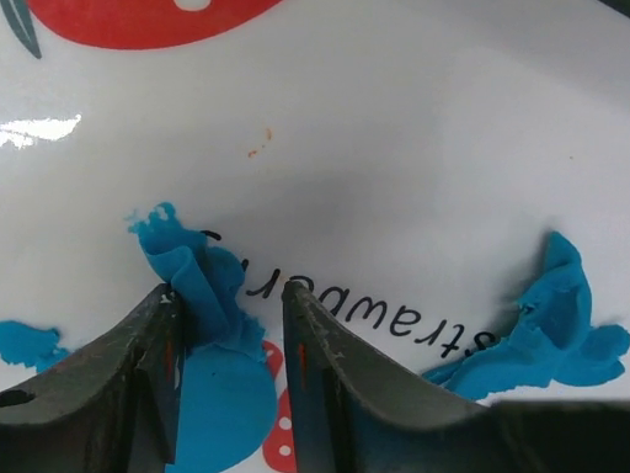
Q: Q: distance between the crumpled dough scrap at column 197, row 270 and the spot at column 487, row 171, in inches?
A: 3.4
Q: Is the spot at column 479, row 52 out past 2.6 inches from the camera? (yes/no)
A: yes
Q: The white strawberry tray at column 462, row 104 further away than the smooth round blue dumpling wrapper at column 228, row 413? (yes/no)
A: no
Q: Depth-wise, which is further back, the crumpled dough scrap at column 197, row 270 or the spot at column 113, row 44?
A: crumpled dough scrap at column 197, row 270
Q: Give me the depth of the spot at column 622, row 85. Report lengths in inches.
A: 6.0
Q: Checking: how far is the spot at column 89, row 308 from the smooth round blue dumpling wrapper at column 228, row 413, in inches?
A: 2.2
